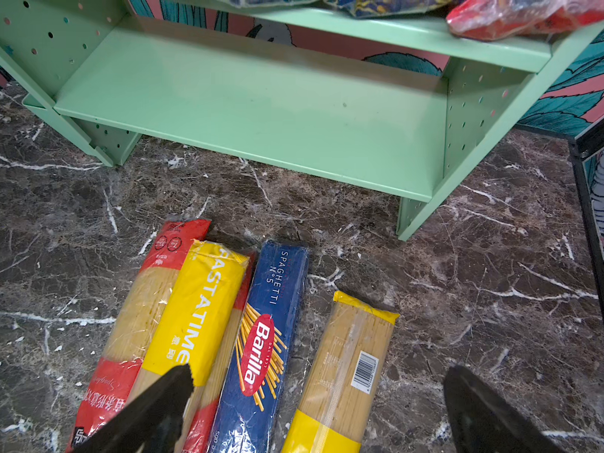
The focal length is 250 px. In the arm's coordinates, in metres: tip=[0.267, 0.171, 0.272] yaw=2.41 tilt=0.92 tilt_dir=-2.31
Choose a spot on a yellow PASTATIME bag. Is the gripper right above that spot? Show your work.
Yellow PASTATIME bag: at (190, 331)
Going straight down, the gripper lands at: (312, 371)
Offset right in the image ≈ -0.136 m
Offset up in the image ≈ 0.039 m
Image right, in the arm's axes = (cos(yaw), sin(yaw)) = (cos(2.41), sin(2.41)) = (-0.744, 0.668)
Image up, in the arm's axes = (-sin(yaw), cos(yaw)) = (-0.668, -0.744)
Move = offset right × image right + offset up × image up = -0.136 × (-0.744, 0.668) + 0.039 × (-0.668, -0.744) = (0.075, -0.120) m
Target = tip + move = (0.267, 0.171) + (0.075, -0.120) = (0.342, 0.051) m
Length of the move = √(0.075² + (-0.120)²) = 0.142 m
Lined up (within 0.02 m)? 0.142 ≥ 0.02, so no
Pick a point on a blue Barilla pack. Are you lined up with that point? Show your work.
Blue Barilla pack: at (255, 376)
Going straight down, the gripper lands at: (312, 371)
Offset right in the image ≈ -0.064 m
Offset up in the image ≈ -0.004 m
Image right, in the arm's axes = (cos(yaw), sin(yaw)) = (cos(2.41), sin(2.41)) = (-0.744, 0.668)
Image up, in the arm's axes = (-sin(yaw), cos(yaw)) = (-0.668, -0.744)
Move = offset right × image right + offset up × image up = -0.064 × (-0.744, 0.668) + (-0.004) × (-0.668, -0.744) = (0.050, -0.040) m
Target = tip + move = (0.267, 0.171) + (0.050, -0.040) = (0.317, 0.131) m
Length of the move = √(0.050² + (-0.040)²) = 0.064 m
Lined up (within 0.02 m)? 0.064 ≥ 0.02, so no
